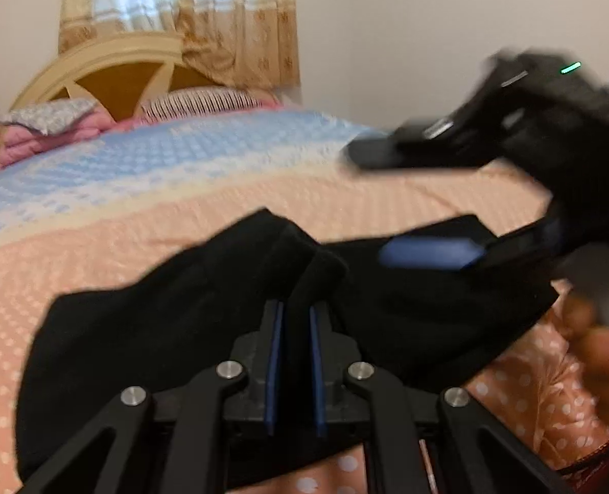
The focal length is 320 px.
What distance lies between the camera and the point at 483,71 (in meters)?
1.07

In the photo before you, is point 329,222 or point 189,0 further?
point 189,0

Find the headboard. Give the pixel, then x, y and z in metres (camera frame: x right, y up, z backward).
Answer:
(99, 76), at (-1.031, 0.843, -1.137)

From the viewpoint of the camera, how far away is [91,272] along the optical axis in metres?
0.27

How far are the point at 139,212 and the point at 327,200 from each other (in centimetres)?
25.7

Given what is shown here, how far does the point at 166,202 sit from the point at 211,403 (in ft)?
1.31

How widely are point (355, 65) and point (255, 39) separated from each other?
2.304ft

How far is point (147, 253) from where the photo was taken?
0.936 feet

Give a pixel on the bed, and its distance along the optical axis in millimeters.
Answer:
(48,239), 317 millimeters

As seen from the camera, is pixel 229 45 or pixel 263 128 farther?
pixel 229 45

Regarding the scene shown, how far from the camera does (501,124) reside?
0.330 ft

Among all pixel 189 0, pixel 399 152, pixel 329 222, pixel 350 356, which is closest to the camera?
pixel 350 356

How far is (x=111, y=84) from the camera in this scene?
119.3 cm

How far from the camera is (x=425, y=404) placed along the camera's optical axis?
0.07 meters

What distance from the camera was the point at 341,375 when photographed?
0.08 m

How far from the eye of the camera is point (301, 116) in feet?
3.60

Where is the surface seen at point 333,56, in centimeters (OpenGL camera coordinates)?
(20.7, 128.6, -182.5)

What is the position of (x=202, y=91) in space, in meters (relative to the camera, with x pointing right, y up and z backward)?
(-0.501, 0.762, -1.330)

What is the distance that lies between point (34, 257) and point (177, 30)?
5.220 ft
